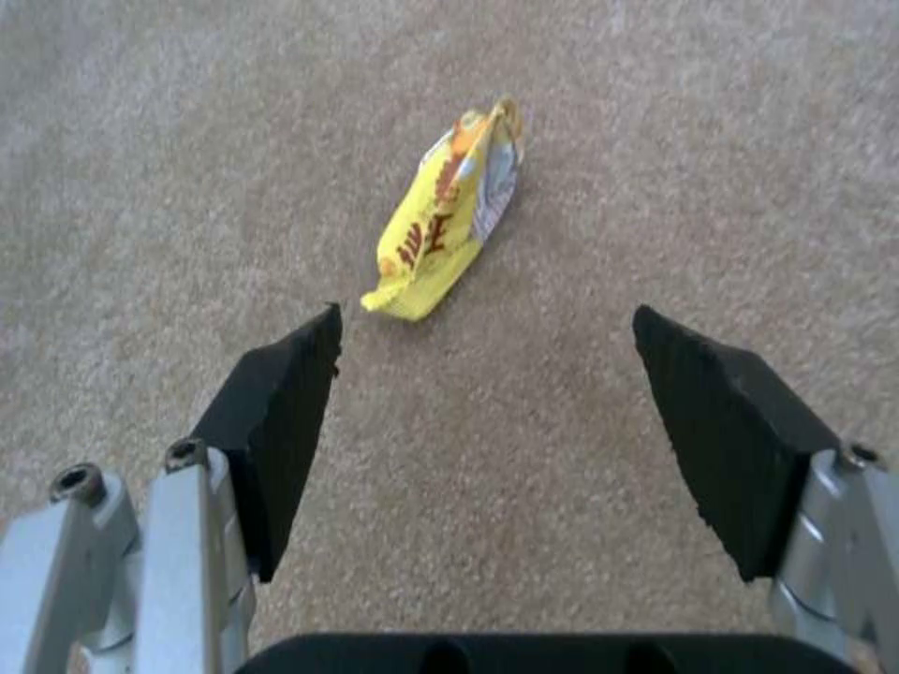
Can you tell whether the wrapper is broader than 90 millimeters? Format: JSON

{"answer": false}

